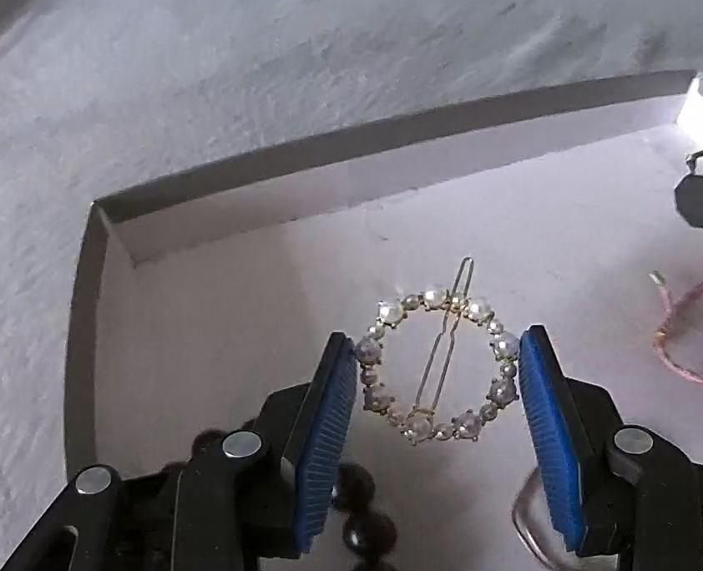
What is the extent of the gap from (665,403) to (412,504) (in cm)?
8.9

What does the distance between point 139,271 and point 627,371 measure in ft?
0.610

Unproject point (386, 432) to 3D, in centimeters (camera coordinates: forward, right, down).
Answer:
(15.4, 1.0, 4.5)

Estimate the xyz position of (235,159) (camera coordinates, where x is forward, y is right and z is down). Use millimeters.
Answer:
(189, -45, -47)

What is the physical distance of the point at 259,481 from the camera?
0.080 m

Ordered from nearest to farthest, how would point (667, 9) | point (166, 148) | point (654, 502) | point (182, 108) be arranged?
point (654, 502) → point (166, 148) → point (182, 108) → point (667, 9)

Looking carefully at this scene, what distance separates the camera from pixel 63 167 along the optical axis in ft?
0.826

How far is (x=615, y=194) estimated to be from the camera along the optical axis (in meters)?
0.202

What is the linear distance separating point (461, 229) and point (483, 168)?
36 mm

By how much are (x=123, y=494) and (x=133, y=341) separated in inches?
4.10

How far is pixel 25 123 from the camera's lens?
286 mm

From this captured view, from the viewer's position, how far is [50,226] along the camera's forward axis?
0.733ft

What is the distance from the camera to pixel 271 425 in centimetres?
9.2

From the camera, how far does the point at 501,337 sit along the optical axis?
12.0cm

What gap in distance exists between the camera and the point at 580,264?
18.3cm

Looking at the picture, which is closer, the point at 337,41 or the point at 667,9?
the point at 337,41

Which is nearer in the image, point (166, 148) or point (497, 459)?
point (497, 459)
